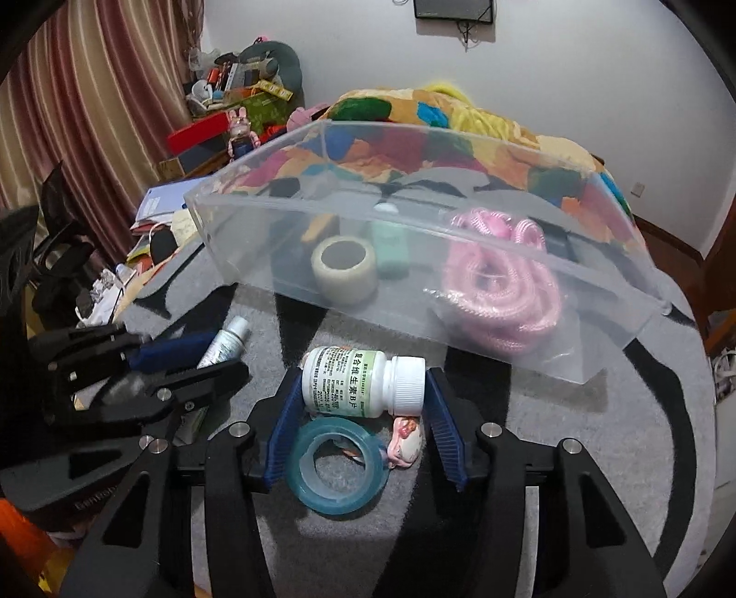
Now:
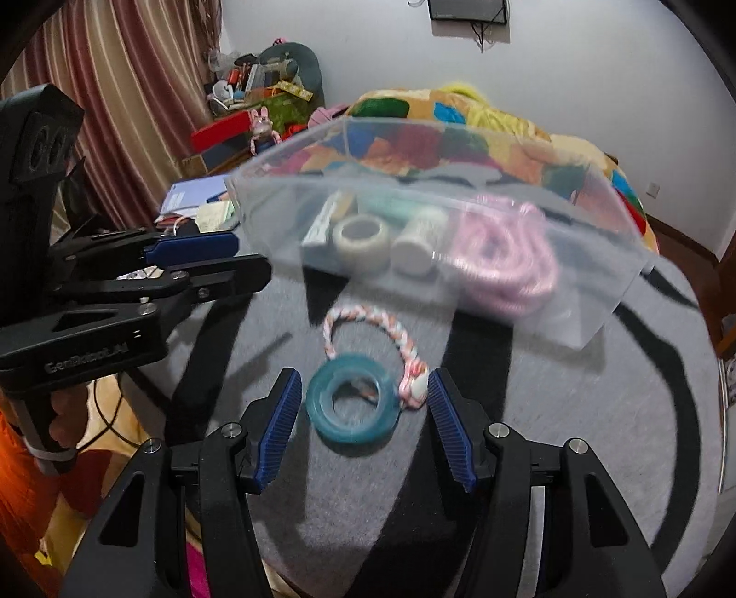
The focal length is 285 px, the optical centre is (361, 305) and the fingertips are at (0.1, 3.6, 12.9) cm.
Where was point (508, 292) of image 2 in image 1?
[507, 330]
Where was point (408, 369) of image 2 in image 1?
[396, 429]
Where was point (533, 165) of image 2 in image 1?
[520, 167]
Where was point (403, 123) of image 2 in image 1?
[384, 126]
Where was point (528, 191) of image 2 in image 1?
[519, 198]
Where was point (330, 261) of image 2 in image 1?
[306, 289]
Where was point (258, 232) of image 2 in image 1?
[225, 253]
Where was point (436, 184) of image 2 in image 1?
[422, 192]
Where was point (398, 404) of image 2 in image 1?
[387, 465]
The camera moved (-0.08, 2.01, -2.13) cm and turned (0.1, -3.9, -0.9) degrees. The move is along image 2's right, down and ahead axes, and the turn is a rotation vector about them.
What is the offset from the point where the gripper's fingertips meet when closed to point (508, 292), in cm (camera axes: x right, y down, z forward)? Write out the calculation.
Match in image 1: (507, 330)
Lens distortion: too large to triangulate
Estimated depth ≈ 13.6 cm
Right of the camera ≈ 7.7 cm
Down from the camera ≈ -0.7 cm
Offset = (right, down, depth) − fingertips = (7.7, -0.7, 13.6) − (0.1, 3.6, 12.9) = (7.6, -4.3, 0.7) cm
Between the fingers? no
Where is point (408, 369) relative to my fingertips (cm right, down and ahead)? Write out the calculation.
Match in image 1: (396, 429)
Lens distortion: too large to triangulate
Estimated depth ≈ 12.7 cm
Right of the camera = (x − centre x) × depth / focal length = (408 − 361) × 12.7 / 285 = 2.1 cm
Down from the camera = (y − centre y) × depth / focal length = (369 − 305) × 12.7 / 285 = 2.9 cm
Offset = (right, down, depth) − fingertips = (2.1, 2.9, 12.7) − (0.1, 3.6, 12.9) = (2.0, -0.7, -0.2) cm
Between the fingers? maybe
